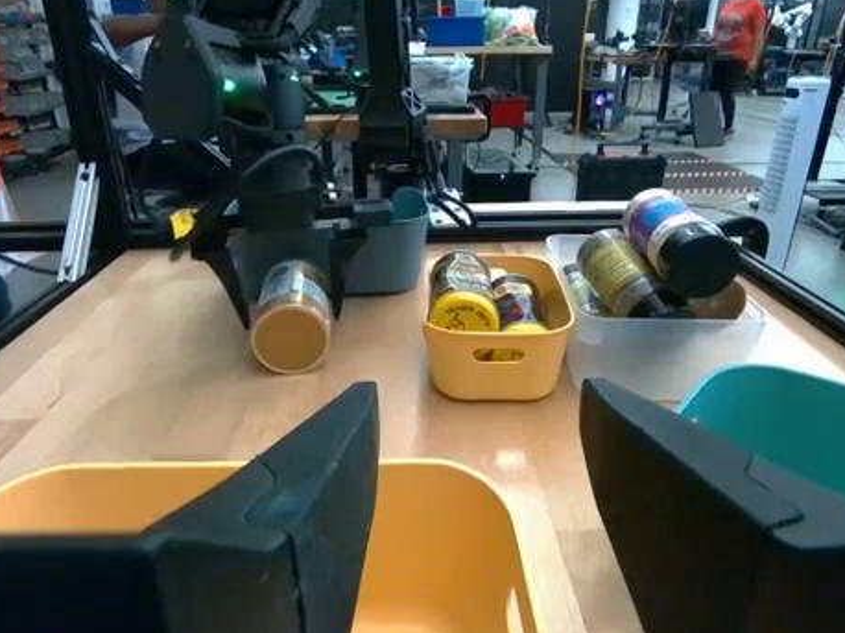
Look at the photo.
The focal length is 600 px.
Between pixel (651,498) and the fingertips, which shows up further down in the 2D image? In the 2D image, pixel (651,498) appears further down.
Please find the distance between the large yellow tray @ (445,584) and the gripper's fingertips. 0.183 metres in a straight line.
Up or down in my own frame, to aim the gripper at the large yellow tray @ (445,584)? It's down in the gripper's frame.
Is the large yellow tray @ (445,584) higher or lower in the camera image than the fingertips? In the camera image, the large yellow tray @ (445,584) appears lower than the fingertips.
